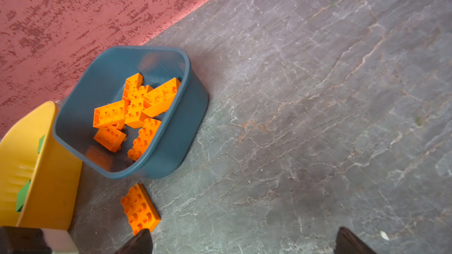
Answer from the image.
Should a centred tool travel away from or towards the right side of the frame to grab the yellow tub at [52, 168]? away from
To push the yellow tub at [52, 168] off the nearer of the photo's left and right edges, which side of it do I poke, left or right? right
